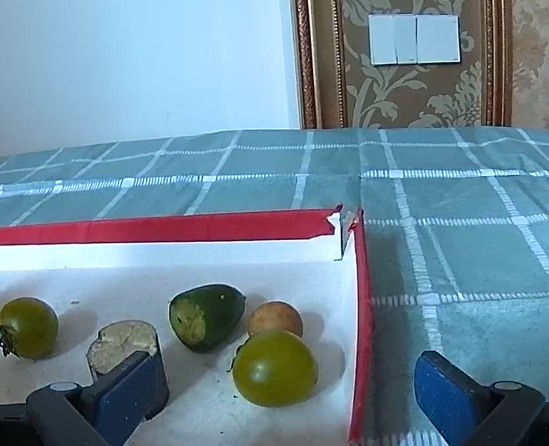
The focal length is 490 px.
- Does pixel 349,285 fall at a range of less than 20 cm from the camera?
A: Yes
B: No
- B: No
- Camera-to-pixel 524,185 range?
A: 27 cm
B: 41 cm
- B: 41 cm
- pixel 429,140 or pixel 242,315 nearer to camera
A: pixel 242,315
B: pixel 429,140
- A: pixel 242,315
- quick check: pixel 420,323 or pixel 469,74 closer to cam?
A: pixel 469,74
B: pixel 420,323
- B: pixel 420,323
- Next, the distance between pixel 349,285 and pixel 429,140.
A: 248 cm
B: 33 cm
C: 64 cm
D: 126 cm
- B: 33 cm
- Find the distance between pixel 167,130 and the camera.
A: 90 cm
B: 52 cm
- A: 90 cm
